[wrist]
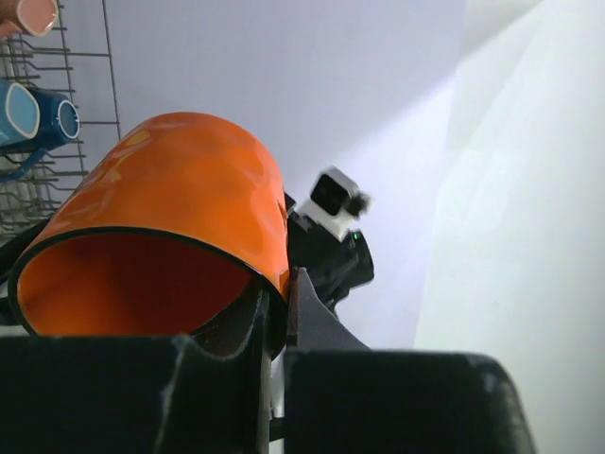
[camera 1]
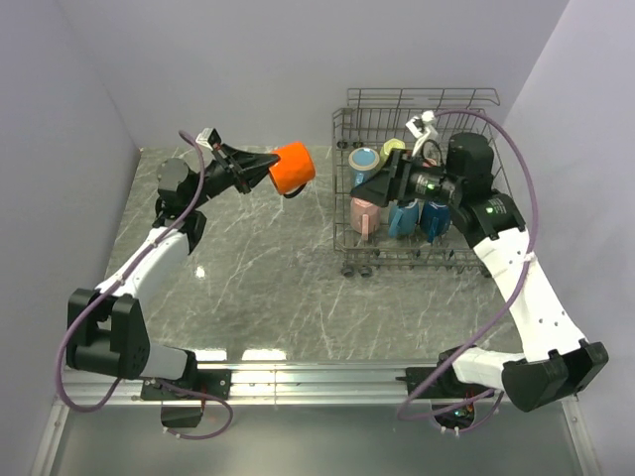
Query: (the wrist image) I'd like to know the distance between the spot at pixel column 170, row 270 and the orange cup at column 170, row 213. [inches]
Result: 2.7 in
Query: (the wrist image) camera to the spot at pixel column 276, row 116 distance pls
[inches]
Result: 30.3 in
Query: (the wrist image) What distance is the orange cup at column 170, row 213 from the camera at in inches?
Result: 4.2 in
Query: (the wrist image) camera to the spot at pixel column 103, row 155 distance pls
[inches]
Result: 28.8 in
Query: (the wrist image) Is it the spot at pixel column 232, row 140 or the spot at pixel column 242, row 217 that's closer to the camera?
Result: the spot at pixel column 242, row 217
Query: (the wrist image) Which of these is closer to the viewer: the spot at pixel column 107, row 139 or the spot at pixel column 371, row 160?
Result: the spot at pixel column 107, row 139
